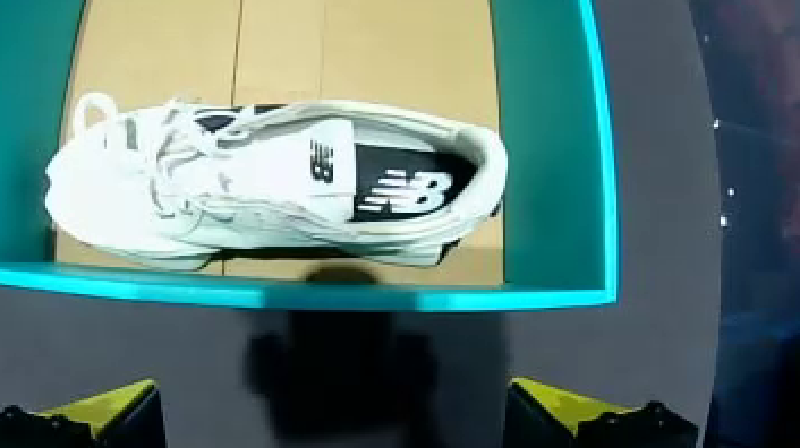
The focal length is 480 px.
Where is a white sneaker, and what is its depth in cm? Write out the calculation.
Location: (175, 184)
Opposite edges: (274, 247), (279, 106)
Apparent size = sqrt((279 - 274)**2 + (247 - 106)**2) = 141 px
Physical size ~ 7.5 cm
Depth = focal length * physical size / apparent size = 480 * 7.5 / 141 = 25.5 cm
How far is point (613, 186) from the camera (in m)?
0.23
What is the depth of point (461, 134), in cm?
25.2
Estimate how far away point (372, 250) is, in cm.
26.6
